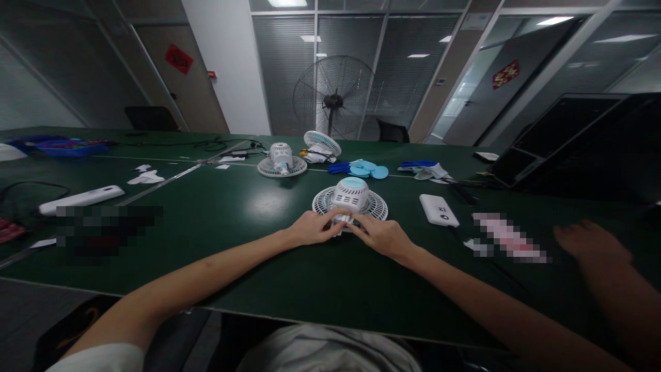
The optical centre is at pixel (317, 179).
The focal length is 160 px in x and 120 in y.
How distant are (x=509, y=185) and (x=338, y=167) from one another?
73.7cm

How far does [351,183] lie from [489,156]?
118.7 cm

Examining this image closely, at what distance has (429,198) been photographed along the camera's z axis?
53.1cm

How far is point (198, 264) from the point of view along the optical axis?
0.904 ft

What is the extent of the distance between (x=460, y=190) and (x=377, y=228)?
54.7cm

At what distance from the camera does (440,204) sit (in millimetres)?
504

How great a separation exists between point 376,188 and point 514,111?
424.3cm

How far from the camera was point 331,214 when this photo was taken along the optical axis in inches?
13.83

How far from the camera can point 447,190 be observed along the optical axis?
2.086 feet

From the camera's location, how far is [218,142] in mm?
1098

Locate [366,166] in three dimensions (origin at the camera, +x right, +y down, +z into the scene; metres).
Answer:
(0.227, -0.080, 0.740)

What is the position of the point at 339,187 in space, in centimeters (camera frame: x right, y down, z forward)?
(5.6, 2.8, 39.8)

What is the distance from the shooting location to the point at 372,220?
338 millimetres

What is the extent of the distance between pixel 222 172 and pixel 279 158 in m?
0.315

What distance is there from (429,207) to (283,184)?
1.678 ft

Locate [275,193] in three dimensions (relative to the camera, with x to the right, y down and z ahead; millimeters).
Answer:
(-182, 82, 698)

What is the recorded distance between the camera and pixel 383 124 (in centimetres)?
161.3

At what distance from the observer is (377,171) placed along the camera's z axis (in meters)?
0.710
